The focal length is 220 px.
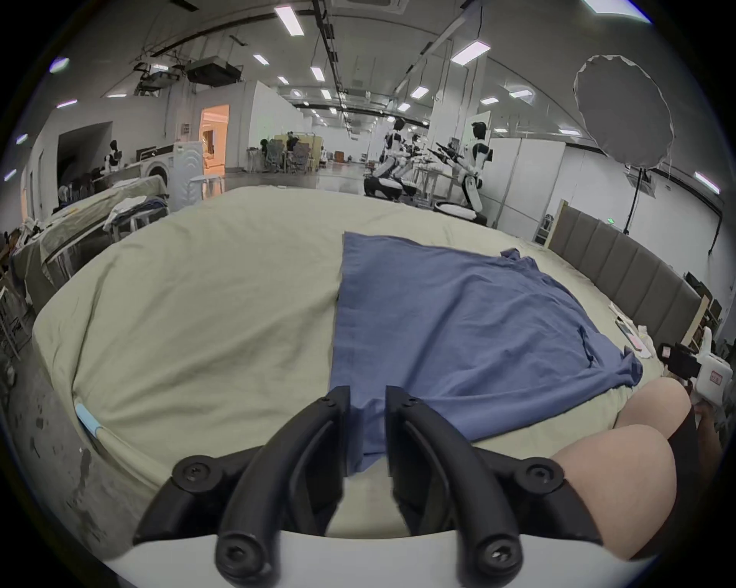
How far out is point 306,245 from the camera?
40.6 centimetres

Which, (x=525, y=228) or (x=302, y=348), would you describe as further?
(x=525, y=228)

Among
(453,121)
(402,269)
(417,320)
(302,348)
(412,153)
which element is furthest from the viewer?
(453,121)

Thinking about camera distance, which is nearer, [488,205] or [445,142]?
[488,205]

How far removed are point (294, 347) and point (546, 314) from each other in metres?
0.47

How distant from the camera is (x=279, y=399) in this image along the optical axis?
0.506 ft

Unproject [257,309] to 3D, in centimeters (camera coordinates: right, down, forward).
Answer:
(-12.9, 1.7, 23.3)

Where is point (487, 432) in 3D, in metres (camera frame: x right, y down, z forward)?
(0.107, 0.123, 0.151)

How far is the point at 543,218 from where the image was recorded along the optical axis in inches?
87.11

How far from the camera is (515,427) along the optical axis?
15.7 cm

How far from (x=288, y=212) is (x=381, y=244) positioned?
1.105 ft

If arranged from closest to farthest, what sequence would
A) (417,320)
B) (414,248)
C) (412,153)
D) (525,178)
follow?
(417,320) → (414,248) → (525,178) → (412,153)

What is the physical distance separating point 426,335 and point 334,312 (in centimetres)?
11.2

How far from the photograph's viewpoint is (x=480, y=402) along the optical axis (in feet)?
0.57

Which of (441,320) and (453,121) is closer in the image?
(441,320)

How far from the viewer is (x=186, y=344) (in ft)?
0.55

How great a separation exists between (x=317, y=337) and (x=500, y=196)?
415.9cm

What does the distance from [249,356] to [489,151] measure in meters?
3.08

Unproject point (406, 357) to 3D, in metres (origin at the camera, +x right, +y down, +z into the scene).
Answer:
(0.039, 0.064, 0.214)

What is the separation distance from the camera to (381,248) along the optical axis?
0.45m

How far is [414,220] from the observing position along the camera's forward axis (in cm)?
76.6

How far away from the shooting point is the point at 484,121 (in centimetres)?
261.1

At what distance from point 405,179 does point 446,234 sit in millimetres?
5186
